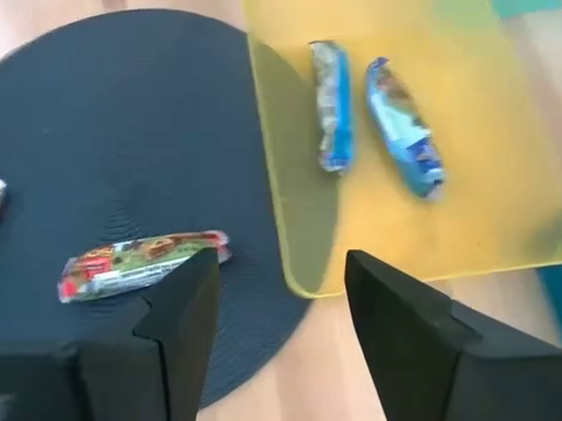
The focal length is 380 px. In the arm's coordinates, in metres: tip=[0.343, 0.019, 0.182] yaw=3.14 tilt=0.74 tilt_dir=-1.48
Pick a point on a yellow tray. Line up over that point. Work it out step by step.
Yellow tray: pixel (502, 223)
Where the gripper would land: (283, 325)
Error right in the picture ~ 0.174 m
Error up in the picture ~ 0.075 m
Picture right, in the arm's axes = (cos(yaw), sin(yaw)) = (cos(3.14), sin(3.14)) = (-1.000, 0.002)
Picture up, in the arm's axes = (-sin(yaw), cos(yaw)) = (-0.002, -1.000)
Move = error right * picture right + error up * picture up = 0.174 * (-1.000, 0.002) + 0.075 * (-0.002, -1.000) = (-0.174, -0.075) m
New position = tip + move = (0.343, 0.019) + (-0.174, -0.075) = (0.169, -0.056) m
Length of the move = sqrt((-0.174)**2 + (-0.075)**2) = 0.189 m
Lined up before the move (within 0.02 m)? 0.189 >= 0.02, so no
